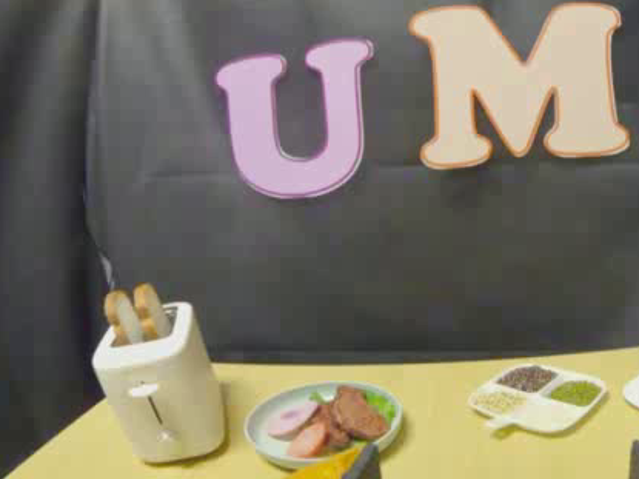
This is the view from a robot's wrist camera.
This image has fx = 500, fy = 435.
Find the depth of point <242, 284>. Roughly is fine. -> 990 millimeters
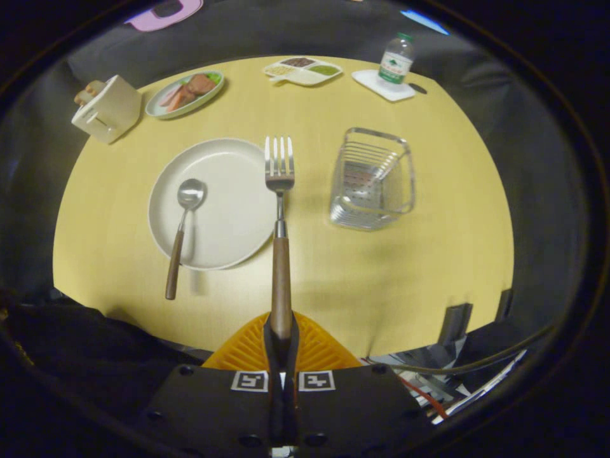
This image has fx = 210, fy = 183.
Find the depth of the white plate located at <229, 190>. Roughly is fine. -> 296 millimeters
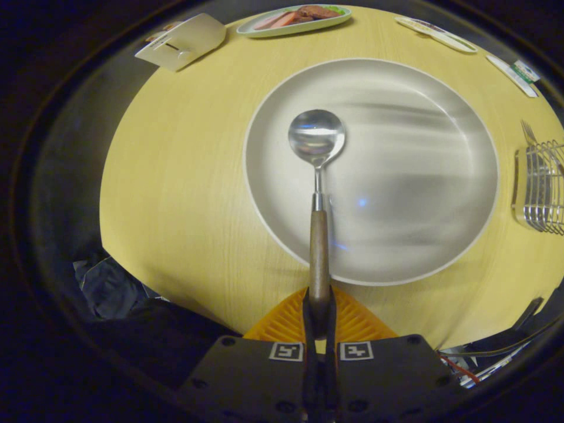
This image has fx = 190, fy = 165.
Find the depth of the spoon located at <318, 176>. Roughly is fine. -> 150 millimeters
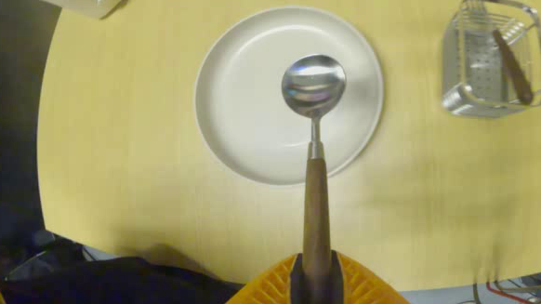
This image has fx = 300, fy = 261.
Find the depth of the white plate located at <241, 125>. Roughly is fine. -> 333 millimeters
